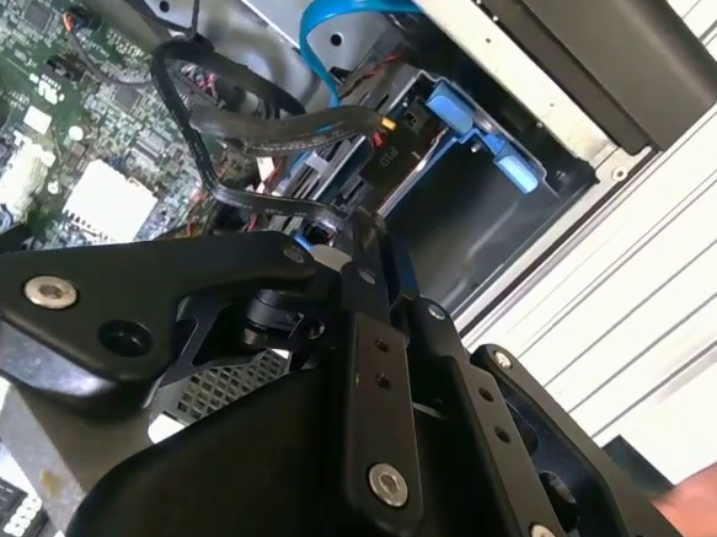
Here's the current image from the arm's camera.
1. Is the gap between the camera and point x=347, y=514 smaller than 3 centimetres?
no
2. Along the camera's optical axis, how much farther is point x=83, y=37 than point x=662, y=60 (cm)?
Behind point x=662, y=60, at a greater camera distance, sits point x=83, y=37, by 12.3 centimetres.
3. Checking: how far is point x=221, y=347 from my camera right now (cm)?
The scene depth at point x=221, y=347 is 10.5 centimetres.
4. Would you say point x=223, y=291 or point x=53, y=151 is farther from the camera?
In this photo, of point x=223, y=291 and point x=53, y=151, the more distant one is point x=53, y=151.
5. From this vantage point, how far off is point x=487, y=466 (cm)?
Point x=487, y=466 appears at a camera distance of 7.6 centimetres.
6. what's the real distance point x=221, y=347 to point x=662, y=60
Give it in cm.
In the real scene, point x=221, y=347 and point x=662, y=60 are separated by 15.1 centimetres, point to point.
